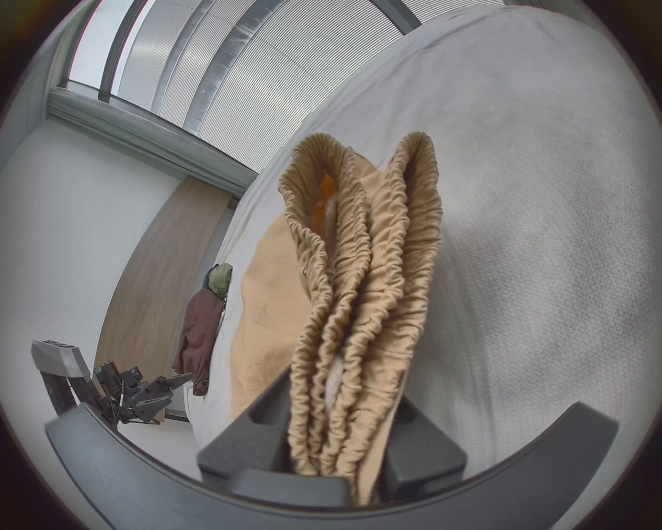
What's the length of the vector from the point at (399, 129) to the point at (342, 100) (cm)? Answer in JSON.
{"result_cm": 41.1}

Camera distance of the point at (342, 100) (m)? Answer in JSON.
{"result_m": 0.397}

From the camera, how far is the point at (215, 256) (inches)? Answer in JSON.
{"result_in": 39.3}

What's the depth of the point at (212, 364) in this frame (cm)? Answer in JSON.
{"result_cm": 36.0}

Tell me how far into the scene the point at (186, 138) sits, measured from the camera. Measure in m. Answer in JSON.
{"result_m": 0.824}

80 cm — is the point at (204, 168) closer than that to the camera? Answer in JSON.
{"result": false}

